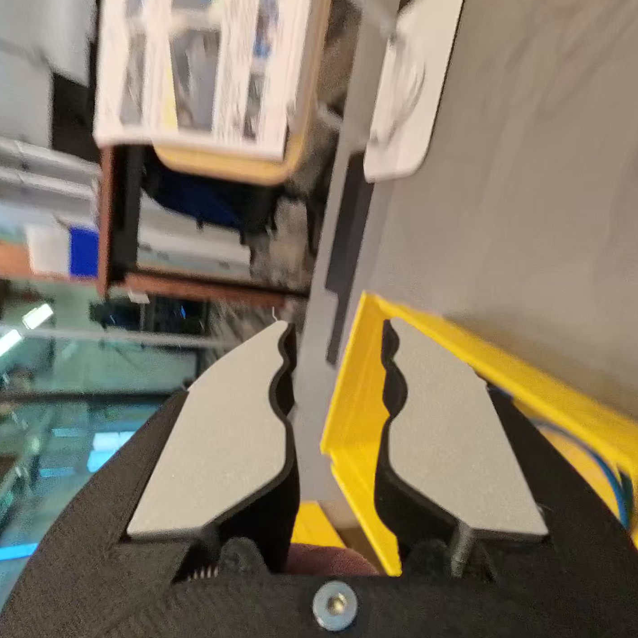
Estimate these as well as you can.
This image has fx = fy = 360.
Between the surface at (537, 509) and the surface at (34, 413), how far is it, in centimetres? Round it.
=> 625 cm
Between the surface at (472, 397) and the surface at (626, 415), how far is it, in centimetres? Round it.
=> 24 cm
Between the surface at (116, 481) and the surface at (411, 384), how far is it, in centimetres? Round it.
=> 7 cm
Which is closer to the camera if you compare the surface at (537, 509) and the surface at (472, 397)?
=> the surface at (537, 509)
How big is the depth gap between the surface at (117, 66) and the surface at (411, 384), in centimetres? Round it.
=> 51 cm
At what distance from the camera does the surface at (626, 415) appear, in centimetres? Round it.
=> 24 cm
